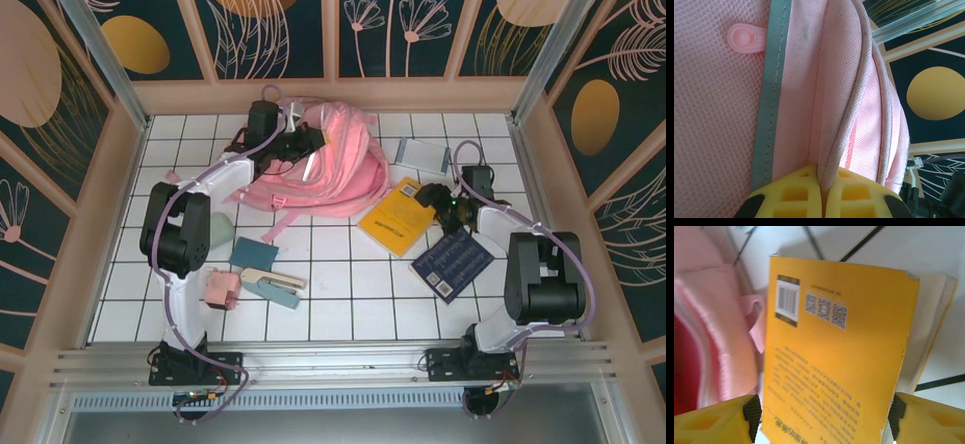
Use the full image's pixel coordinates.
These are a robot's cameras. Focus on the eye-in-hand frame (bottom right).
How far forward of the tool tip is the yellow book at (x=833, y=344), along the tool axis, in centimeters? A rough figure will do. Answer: The yellow book at (x=833, y=344) is 3 centimeters ahead.
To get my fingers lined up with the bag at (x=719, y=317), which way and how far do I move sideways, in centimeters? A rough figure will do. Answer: My estimate is 11 centimeters to the left.
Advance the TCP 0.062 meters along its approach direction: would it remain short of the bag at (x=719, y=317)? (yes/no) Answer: Yes.
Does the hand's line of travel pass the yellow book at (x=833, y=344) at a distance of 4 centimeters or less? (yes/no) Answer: Yes.
